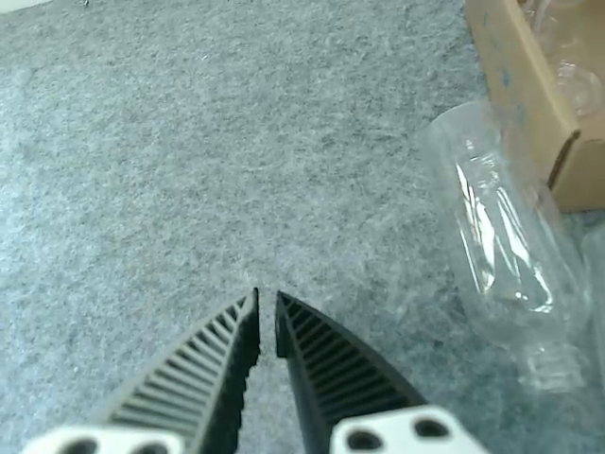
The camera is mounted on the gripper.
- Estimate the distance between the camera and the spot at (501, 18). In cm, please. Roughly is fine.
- 20 cm.
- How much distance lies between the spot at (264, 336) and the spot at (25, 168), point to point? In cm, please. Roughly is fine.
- 22 cm.
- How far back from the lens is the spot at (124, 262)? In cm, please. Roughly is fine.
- 23 cm.
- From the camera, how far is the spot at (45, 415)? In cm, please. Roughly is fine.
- 20 cm.
